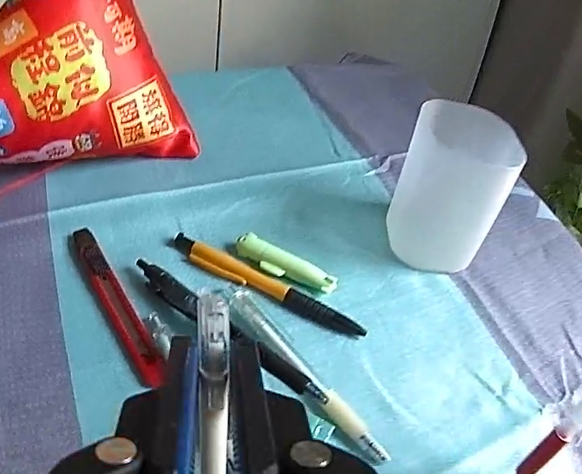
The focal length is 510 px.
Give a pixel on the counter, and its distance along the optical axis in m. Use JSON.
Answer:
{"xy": [20, 348], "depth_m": 0.243}

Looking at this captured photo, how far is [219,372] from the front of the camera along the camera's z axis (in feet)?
0.375

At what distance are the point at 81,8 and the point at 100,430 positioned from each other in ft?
0.829

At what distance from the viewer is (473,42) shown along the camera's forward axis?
86.4cm

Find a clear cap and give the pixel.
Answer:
[213,330]

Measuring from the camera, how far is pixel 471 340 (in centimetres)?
30.0

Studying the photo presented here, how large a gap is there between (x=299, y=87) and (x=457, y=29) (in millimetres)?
503

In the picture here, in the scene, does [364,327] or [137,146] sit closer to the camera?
[364,327]

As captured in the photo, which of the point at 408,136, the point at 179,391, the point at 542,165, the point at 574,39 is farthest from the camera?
the point at 542,165

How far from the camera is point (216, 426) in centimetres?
11.3

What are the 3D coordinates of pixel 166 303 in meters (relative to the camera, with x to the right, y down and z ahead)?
(-0.071, 0.039, 0.283)

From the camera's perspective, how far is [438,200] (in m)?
0.298

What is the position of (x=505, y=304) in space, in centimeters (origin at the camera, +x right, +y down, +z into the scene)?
(14.9, 4.6, 32.6)

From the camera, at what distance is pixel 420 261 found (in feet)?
1.092

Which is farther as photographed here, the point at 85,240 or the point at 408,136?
the point at 408,136

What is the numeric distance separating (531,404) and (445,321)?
0.078 metres

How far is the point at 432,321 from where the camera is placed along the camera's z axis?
1.007 feet

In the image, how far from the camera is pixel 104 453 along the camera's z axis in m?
0.072

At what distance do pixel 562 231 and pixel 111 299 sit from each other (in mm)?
361
